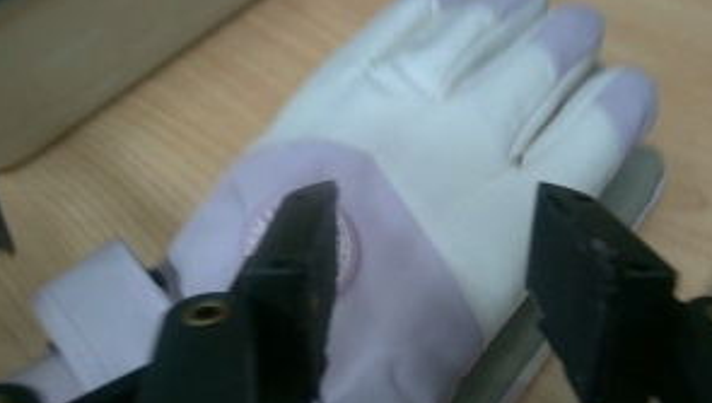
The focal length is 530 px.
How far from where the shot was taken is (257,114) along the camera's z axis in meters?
0.27

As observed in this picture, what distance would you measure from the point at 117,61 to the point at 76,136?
4.6 cm

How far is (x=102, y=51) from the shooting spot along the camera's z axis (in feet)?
0.91

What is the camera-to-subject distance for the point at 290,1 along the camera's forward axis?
32.3 cm

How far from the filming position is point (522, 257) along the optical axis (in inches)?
4.39

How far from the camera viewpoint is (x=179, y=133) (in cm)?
27.3

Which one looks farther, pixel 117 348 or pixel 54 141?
pixel 54 141

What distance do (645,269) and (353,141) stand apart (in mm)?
87

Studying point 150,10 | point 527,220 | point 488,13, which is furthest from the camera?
point 150,10

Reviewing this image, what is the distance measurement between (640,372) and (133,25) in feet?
0.94

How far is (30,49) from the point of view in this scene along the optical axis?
25.4cm

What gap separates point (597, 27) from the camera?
17.1 cm

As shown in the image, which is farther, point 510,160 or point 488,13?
point 488,13

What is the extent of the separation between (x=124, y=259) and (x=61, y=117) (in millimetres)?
180

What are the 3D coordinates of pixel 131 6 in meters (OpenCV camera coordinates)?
(-0.115, -0.101, 0.275)

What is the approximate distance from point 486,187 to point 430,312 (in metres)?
0.04

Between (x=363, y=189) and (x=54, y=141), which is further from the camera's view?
(x=54, y=141)

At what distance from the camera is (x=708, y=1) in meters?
0.25

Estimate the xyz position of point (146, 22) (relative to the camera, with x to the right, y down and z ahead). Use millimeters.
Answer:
(-112, -96, 286)

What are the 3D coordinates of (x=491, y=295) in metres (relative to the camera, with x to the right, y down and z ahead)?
(0.028, 0.019, 0.106)

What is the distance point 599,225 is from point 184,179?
8.33 inches

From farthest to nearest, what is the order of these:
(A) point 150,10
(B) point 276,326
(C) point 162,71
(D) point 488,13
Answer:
(C) point 162,71 > (A) point 150,10 > (D) point 488,13 > (B) point 276,326

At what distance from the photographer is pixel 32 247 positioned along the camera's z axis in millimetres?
249
